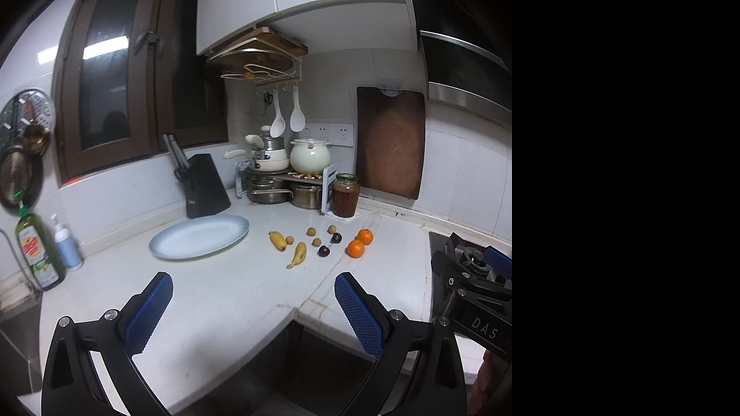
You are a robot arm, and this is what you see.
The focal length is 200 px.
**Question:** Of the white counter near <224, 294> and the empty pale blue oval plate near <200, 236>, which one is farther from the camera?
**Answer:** The empty pale blue oval plate.

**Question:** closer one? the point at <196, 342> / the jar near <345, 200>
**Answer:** The point at <196, 342>.

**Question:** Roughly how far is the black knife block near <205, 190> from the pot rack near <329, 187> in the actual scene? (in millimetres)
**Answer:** 444 millimetres.

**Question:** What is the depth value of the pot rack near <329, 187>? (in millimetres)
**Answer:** 660 millimetres.

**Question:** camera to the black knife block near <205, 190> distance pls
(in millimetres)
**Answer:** 682 millimetres.

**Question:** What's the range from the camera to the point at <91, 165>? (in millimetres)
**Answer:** 483 millimetres.

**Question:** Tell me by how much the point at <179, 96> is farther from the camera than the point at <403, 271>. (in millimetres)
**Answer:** 300 millimetres.

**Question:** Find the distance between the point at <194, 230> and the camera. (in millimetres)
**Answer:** 629 millimetres.

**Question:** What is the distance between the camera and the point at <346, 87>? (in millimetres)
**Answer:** 585 millimetres.

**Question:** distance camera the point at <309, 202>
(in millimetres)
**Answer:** 735 millimetres.

